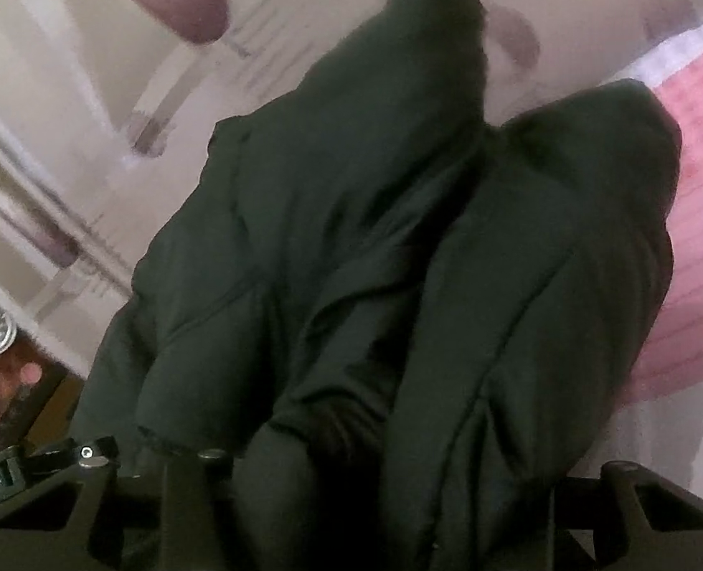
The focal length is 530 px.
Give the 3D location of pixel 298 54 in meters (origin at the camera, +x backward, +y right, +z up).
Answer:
(-0.514, -0.055, 0.236)

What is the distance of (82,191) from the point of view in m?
0.755

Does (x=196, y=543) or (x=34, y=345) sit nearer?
(x=196, y=543)

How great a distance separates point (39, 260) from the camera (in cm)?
104.5

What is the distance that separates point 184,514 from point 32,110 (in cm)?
83.9

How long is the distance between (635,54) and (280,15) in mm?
341

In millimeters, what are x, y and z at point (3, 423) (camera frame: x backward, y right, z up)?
(-1046, -825, -316)

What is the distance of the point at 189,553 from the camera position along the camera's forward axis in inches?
2.42

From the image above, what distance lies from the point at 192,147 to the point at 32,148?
27.7 centimetres

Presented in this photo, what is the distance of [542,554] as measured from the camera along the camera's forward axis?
2.39 inches

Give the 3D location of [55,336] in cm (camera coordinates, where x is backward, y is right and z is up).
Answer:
(-107.5, -66.5, -10.9)

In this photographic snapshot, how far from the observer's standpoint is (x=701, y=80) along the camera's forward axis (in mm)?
318

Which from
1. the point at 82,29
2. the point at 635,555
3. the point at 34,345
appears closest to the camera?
the point at 635,555

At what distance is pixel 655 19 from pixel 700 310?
1.049 ft

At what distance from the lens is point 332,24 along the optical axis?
0.493m

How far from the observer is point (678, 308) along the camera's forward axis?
0.212 metres

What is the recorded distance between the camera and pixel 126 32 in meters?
0.601

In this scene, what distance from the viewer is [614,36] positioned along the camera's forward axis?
0.398 meters

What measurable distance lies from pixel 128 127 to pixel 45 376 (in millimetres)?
699

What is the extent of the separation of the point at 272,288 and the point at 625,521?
100mm

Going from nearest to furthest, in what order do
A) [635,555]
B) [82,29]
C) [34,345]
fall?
[635,555]
[82,29]
[34,345]
